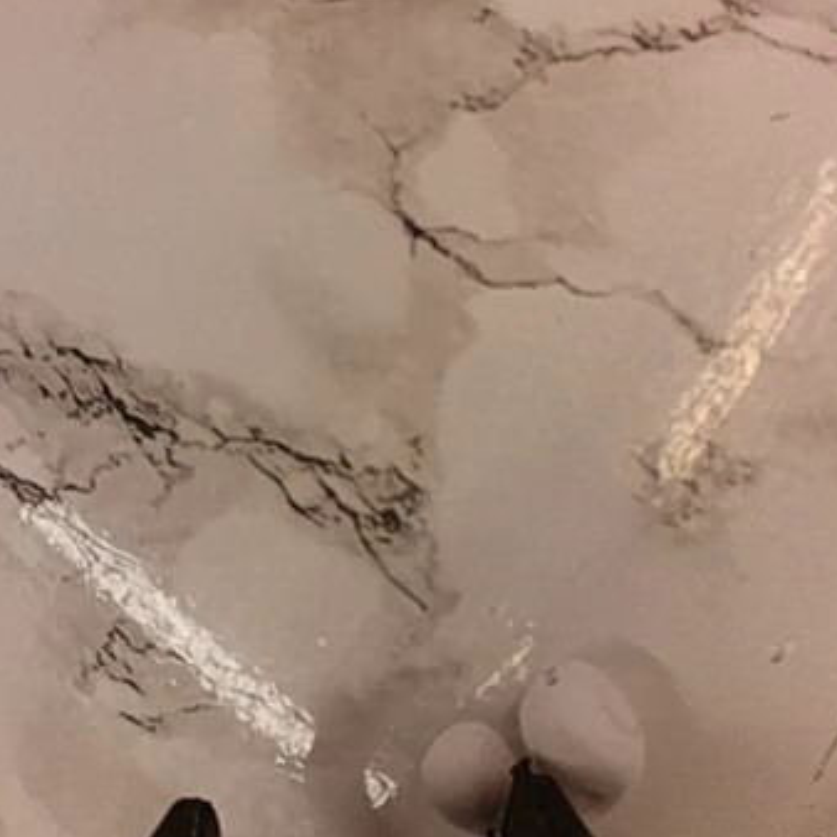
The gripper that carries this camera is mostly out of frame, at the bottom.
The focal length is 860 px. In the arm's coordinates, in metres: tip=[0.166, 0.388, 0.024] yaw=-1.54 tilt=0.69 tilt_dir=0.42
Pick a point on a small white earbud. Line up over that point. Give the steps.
Small white earbud: at (578, 726)
Spot straight below the gripper: (380, 796)
Offset right in the image: about 0.026 m
Offset up in the image: about 0.010 m
Image right, in the arm's axes = (cos(yaw), sin(yaw)) = (cos(-1.54), sin(-1.54)) = (0.031, -1.000)
Image up, in the arm's axes = (-sin(yaw), cos(yaw)) = (1.000, 0.031)
Move = offset right * image right + offset up * image up = 0.026 * (0.031, -1.000) + 0.010 * (1.000, 0.031) = (0.011, -0.026) m
Goal = tip + move = (0.166, 0.388) + (0.011, -0.026) = (0.177, 0.362) m
Length of the move = sqrt(0.011^2 + (-0.026)^2) = 0.028 m
Lined up before the move (within 0.02 m)? 0.028 >= 0.02, so no
